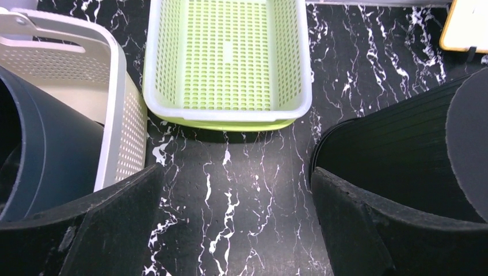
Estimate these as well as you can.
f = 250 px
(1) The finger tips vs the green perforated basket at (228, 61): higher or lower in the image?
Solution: lower
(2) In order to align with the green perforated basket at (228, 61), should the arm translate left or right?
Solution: left
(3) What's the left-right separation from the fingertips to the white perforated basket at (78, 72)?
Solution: 274 mm to the left
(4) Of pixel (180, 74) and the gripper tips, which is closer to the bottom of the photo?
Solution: the gripper tips
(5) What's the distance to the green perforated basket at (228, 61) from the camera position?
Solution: approximately 508 mm
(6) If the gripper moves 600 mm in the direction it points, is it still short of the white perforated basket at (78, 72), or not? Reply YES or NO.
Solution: NO
